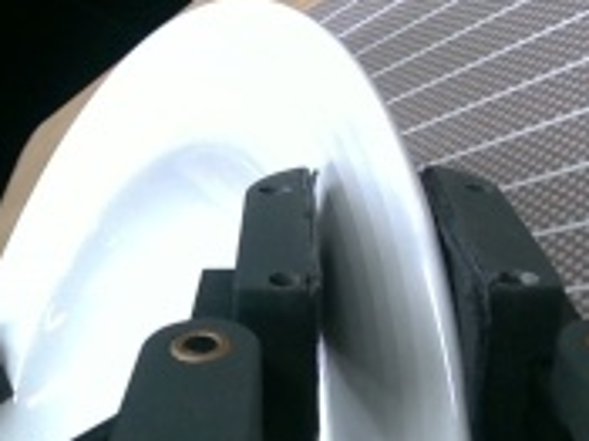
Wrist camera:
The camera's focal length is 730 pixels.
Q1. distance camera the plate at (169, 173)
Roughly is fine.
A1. Around 18 cm

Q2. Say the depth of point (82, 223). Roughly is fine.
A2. Around 21 cm

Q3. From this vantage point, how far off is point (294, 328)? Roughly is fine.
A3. Around 7 cm

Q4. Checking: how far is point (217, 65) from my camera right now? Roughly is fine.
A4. Around 16 cm

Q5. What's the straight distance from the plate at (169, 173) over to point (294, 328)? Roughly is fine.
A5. Around 12 cm

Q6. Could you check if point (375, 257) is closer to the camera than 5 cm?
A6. No

